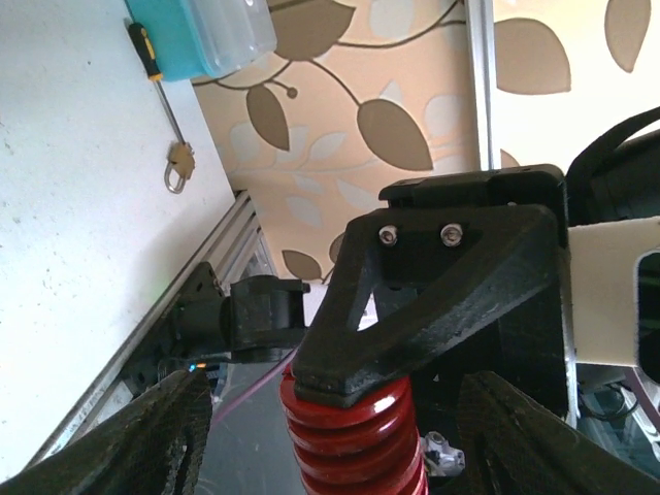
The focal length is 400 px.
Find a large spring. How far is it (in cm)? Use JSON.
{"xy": [361, 449], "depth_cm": 8.1}
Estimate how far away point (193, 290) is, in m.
0.484
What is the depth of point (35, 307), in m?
0.299
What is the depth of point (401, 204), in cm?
14.3
